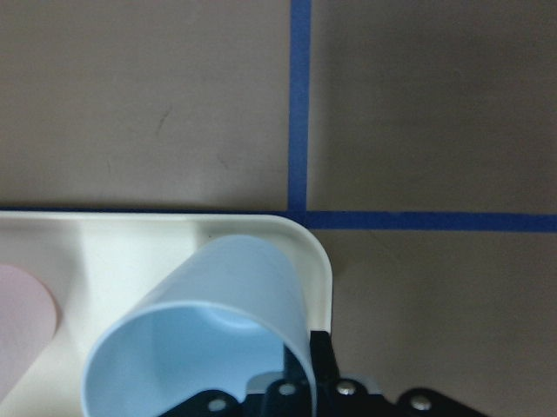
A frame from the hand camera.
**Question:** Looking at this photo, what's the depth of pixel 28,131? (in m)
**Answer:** That's 0.210 metres.

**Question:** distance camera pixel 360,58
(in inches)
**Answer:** 7.8 inches, roughly.

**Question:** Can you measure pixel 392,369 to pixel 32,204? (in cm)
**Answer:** About 22.1 centimetres apart.

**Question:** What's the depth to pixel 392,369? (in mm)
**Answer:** It's 234 millimetres away.

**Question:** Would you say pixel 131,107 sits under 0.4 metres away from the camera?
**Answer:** Yes

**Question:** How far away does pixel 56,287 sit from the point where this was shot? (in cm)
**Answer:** Pixel 56,287 sits about 22.5 centimetres away.

